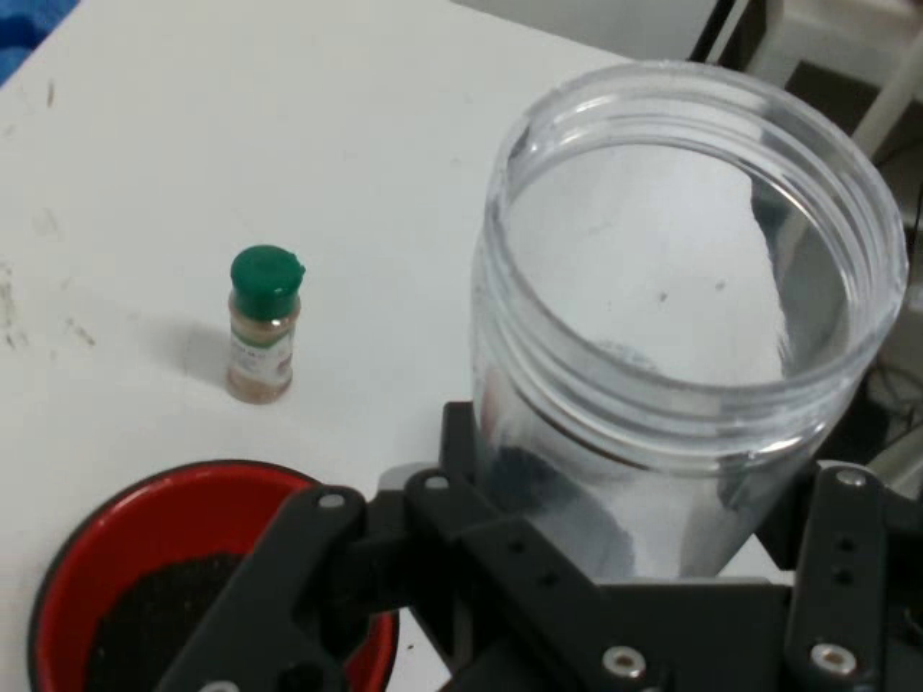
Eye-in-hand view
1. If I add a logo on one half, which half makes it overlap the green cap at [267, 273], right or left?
left
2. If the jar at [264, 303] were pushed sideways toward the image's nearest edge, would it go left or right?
left
